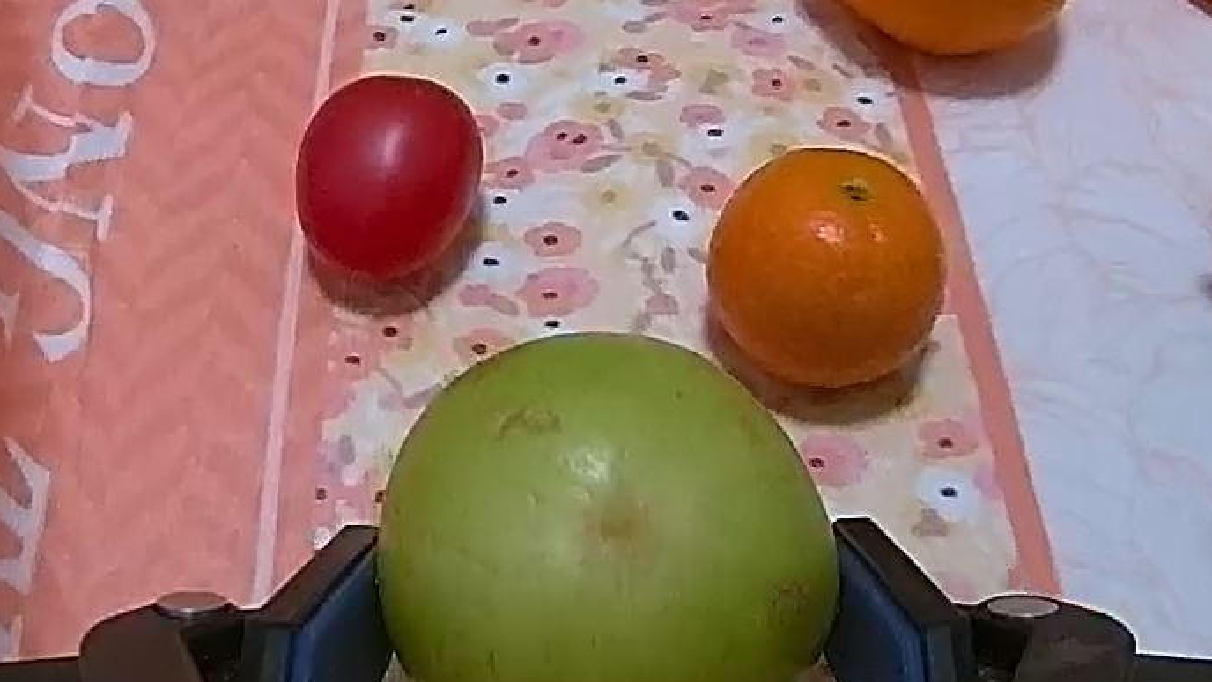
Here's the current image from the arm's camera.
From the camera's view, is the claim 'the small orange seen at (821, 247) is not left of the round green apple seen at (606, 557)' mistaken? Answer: no
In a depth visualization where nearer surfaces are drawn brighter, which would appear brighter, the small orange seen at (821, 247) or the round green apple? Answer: the round green apple
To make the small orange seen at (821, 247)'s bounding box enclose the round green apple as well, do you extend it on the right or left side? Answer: left
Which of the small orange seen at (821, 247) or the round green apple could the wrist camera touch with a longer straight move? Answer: the small orange
